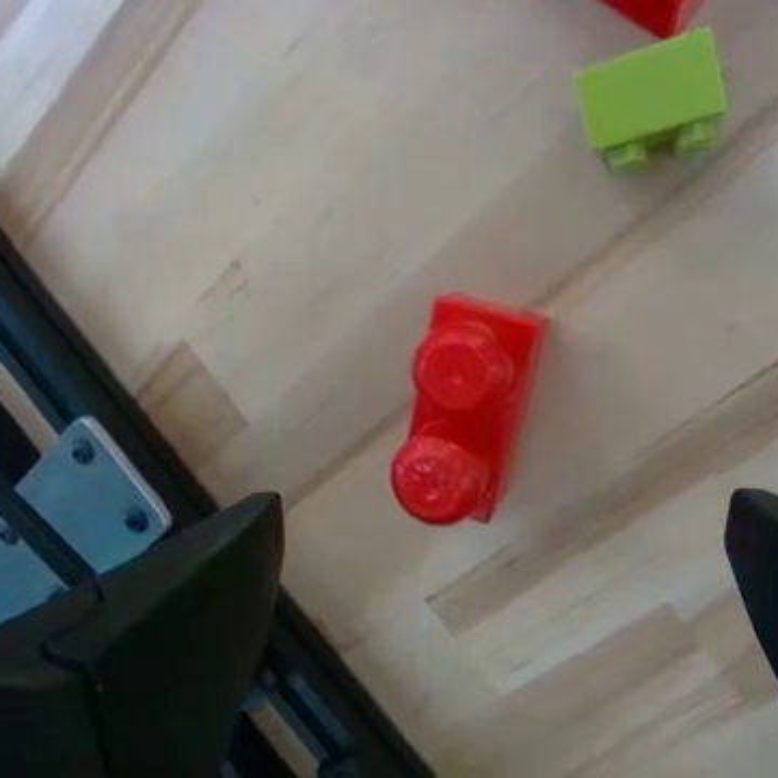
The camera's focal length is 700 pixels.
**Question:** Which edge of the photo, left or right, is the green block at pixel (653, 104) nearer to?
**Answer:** right

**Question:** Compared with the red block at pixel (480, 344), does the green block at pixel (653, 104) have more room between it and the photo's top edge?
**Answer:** no

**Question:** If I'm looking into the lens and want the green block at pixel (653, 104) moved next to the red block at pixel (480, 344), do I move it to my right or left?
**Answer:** right

